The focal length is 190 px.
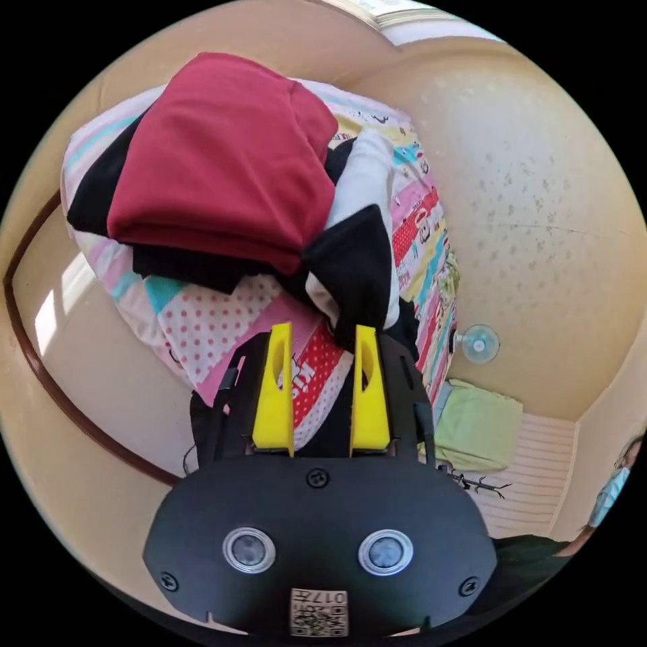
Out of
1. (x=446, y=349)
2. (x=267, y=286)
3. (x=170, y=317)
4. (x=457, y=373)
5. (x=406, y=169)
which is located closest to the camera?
(x=170, y=317)

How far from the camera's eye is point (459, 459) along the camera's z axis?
179.9 cm

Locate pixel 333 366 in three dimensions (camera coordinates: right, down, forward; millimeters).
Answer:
(16, 90, 465)

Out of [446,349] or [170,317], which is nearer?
[170,317]

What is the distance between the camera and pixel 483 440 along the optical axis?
1.735 m

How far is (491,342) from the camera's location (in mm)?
1439

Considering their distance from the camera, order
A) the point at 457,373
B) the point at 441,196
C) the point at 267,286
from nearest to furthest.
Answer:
the point at 267,286 → the point at 441,196 → the point at 457,373

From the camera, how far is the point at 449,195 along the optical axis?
3.524 feet

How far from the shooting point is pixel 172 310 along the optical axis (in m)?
0.218

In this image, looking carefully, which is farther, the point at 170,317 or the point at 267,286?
the point at 267,286

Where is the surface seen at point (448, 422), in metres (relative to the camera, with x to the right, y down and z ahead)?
(1.665, 1.281, 2.118)

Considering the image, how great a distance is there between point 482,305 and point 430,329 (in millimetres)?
1061

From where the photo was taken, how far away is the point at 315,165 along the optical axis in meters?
0.205

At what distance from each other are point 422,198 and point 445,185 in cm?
51.3

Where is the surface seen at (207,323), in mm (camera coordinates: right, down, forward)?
(-182, -10, 255)

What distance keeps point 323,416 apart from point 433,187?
5.257 ft

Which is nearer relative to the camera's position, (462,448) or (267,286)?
(267,286)

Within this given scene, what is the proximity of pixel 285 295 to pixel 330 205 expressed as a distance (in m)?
0.178

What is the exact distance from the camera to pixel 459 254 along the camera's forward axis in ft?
4.584

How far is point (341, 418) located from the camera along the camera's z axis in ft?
1.661

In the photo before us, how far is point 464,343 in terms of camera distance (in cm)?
167.1

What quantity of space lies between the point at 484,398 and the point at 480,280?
1834 millimetres

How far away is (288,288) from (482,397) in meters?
3.143
